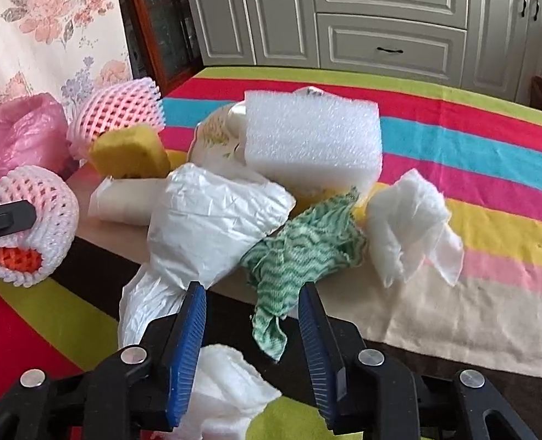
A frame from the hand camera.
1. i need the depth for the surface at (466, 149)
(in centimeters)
27.9 cm.
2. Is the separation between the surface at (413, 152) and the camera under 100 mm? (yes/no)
No.
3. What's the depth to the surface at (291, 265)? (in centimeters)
17.6 cm.
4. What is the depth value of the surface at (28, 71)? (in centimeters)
42.9 cm.
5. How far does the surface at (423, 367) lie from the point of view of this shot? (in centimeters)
15.6 cm.
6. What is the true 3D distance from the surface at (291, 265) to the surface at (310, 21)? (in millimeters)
1661 mm.
